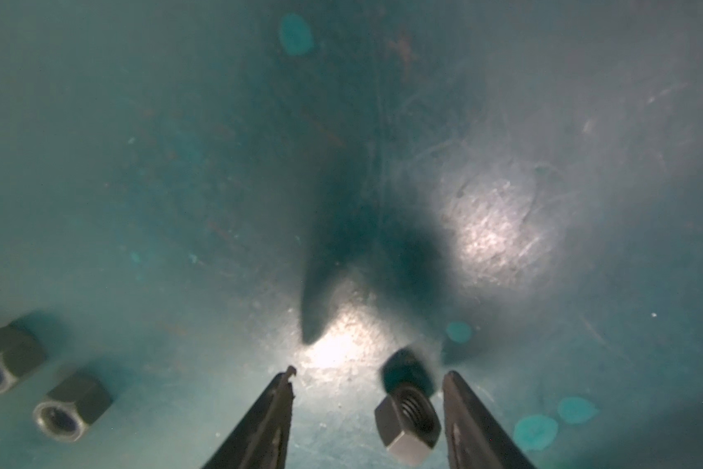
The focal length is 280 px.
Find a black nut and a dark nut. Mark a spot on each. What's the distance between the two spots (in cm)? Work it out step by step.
Black nut: pixel (407, 419), depth ≈ 9.3 cm
Dark nut: pixel (76, 402), depth ≈ 11.2 cm
Difference across the image ≈ 13.1 cm
Depth difference = 11.2 - 9.3 = 1.9 cm
Straight-line distance = √(difference across the image² + depth difference²) = √(13.1² + 1.9²) = 13.2 cm
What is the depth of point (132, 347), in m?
0.114
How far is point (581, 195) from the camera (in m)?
0.084
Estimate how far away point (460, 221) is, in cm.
8.9
